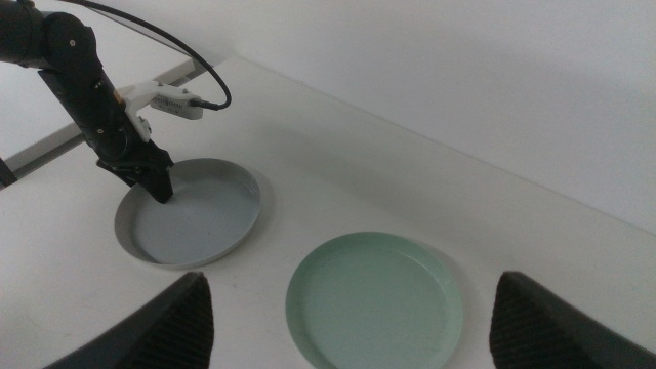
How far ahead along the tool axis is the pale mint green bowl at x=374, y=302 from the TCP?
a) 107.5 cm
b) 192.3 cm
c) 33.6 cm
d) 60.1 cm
c) 33.6 cm
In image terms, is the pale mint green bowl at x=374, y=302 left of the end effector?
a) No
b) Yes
a) No
